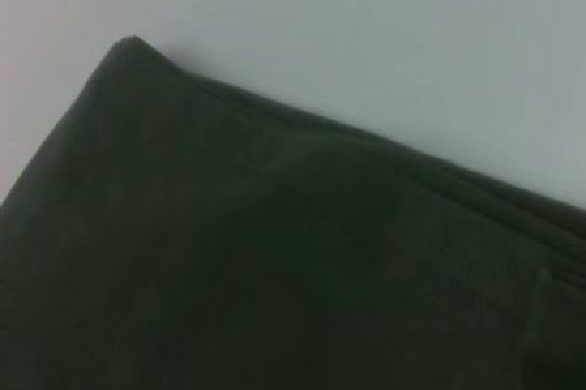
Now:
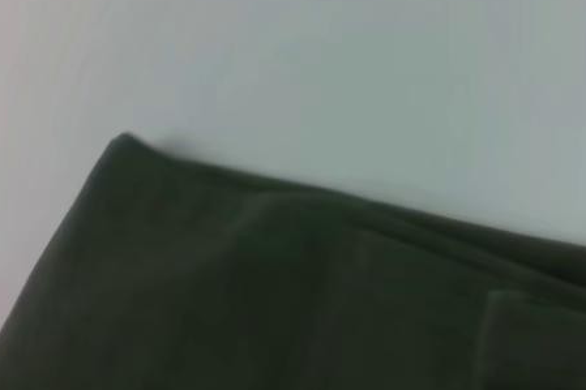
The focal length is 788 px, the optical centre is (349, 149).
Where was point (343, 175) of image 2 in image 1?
[392, 119]
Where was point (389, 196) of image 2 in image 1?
[444, 151]
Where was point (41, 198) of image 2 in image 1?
[20, 92]
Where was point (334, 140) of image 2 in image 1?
[383, 76]
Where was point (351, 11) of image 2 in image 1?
out of view
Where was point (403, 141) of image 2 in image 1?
[466, 90]
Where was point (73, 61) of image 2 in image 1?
out of view
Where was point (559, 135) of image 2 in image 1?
out of view
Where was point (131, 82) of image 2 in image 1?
out of view
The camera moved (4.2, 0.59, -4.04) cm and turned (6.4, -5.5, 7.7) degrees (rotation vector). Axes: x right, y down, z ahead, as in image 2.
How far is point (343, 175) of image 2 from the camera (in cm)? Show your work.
Match in image 1: (392, 119)
Lens distortion: small
Without the rotation = (392, 119) rotated by (-6.4, 5.5, -7.7) degrees = (470, 196)
Disparity in x = 470 - 343 = 127 px
Pixels from centre = 470 - 349 = 121 px
Depth = (focal length * move right - pixels from centre * move ahead) / disparity = (788 * 4.2 - 121 * (-4.04)) / 127 = (3309.6 - (-488.84)) / 127 = 3798.44 / 127 = 29.9 cm
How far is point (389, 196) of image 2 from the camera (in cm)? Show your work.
Match in image 1: (444, 151)
Lens distortion: small
Without the rotation = (444, 151) rotated by (-6.4, 5.5, -7.7) degrees = (528, 222)
Disparity in x = 528 - 389 = 139 px
Pixels from centre = 528 - 349 = 179 px
Depth = (focal length * move right - pixels from centre * move ahead) / disparity = (788 * 4.2 - 179 * (-4.04)) / 139 = (3309.6 - (-723.16)) / 139 = 4032.76 / 139 = 29.0 cm
